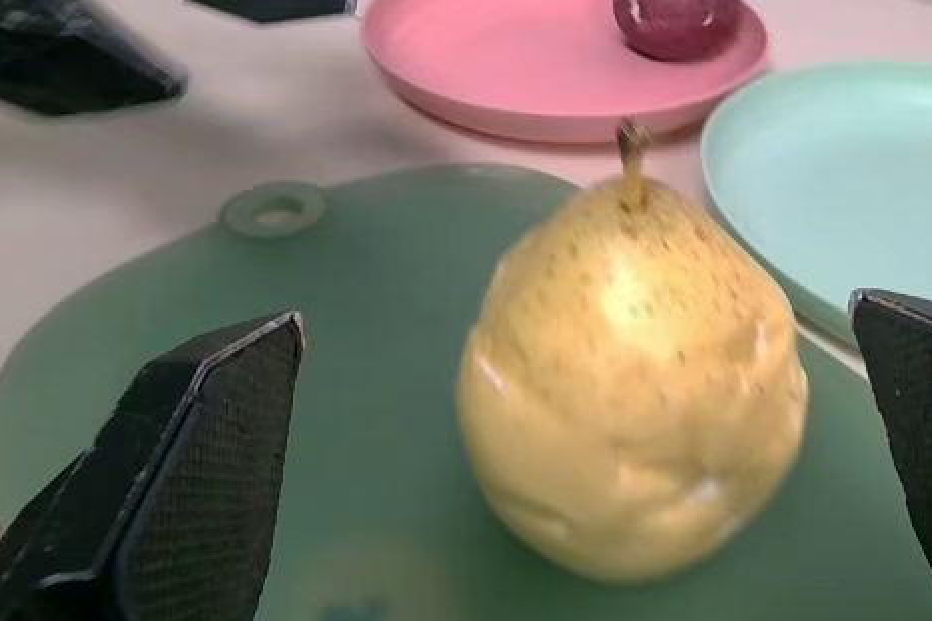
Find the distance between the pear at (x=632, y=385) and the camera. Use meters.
It's 0.138 m away.
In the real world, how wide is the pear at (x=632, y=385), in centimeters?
Best guess: 7.4 cm.
